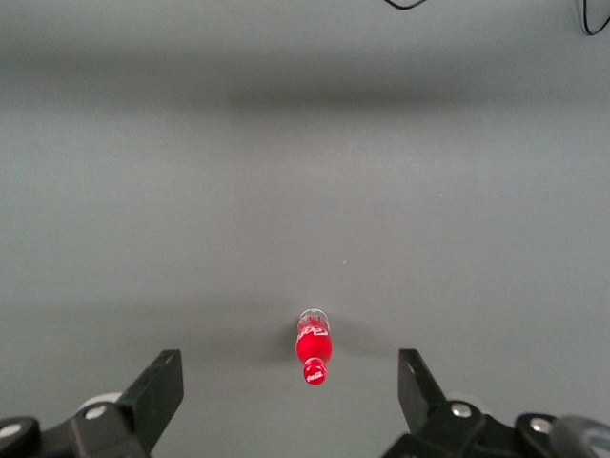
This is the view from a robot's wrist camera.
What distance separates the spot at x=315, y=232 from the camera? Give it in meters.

approximately 0.634 meters

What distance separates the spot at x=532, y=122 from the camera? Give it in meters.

approximately 0.618 meters

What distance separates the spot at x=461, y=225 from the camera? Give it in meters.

approximately 0.631 meters

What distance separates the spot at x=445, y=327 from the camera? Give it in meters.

approximately 0.649 meters

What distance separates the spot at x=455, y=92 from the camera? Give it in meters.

approximately 0.613 meters

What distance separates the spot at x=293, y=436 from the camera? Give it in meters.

approximately 0.671 meters

